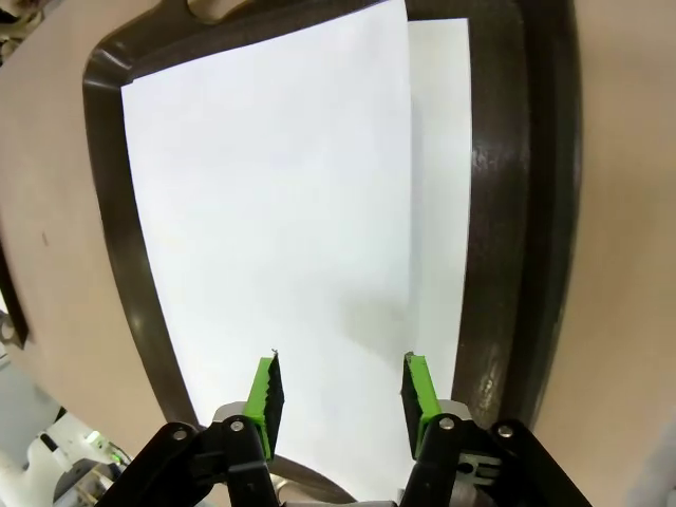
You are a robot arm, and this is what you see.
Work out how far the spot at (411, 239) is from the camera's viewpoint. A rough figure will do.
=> ~17cm
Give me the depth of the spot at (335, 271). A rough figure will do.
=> ~20cm
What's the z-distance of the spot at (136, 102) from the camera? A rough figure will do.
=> ~21cm
